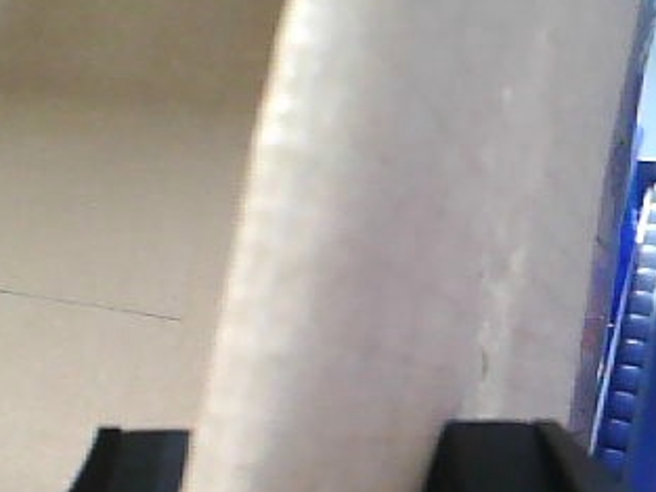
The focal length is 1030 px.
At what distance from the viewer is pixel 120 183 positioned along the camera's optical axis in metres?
0.371

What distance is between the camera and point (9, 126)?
15.43 inches

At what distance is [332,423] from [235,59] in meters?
0.292

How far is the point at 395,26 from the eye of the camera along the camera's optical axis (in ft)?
0.284

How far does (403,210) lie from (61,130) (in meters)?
0.313

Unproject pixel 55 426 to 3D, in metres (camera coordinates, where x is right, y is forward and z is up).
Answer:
(-0.093, 0.361, -0.062)

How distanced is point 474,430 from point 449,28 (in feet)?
0.135

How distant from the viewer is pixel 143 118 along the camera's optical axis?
37.2 centimetres

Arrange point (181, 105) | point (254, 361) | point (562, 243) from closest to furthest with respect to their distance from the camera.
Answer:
point (254, 361)
point (562, 243)
point (181, 105)

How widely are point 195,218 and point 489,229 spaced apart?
0.796ft

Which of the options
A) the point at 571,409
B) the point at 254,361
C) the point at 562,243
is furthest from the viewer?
the point at 571,409

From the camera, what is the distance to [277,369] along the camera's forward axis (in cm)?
7.6

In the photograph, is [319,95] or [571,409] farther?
[571,409]

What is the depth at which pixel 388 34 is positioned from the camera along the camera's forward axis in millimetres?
86

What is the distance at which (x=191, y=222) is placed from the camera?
359mm

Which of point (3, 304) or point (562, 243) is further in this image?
point (3, 304)

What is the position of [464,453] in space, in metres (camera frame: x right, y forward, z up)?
(0.013, 0.105, -0.020)

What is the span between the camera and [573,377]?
0.225m

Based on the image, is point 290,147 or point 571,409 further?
point 571,409

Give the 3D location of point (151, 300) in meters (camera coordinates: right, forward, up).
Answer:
(-0.060, 0.359, -0.019)

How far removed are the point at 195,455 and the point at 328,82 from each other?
0.030 meters

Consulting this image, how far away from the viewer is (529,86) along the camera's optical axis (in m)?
0.136
